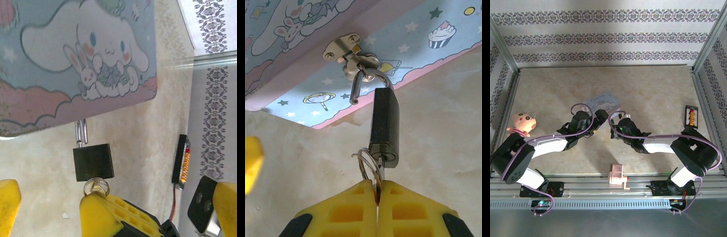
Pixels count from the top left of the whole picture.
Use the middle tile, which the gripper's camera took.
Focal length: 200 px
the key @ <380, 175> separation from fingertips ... 1.0 cm.
